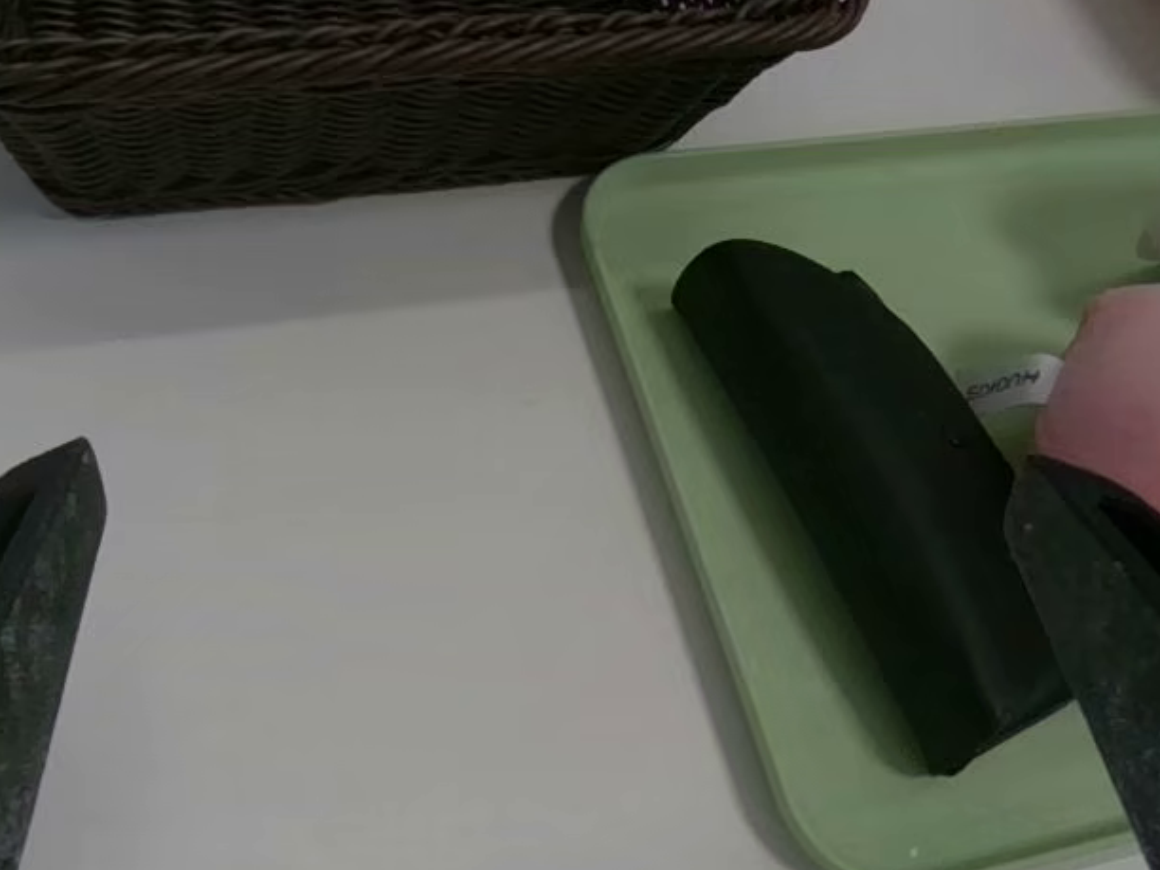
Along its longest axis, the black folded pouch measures 16.7 centimeters.
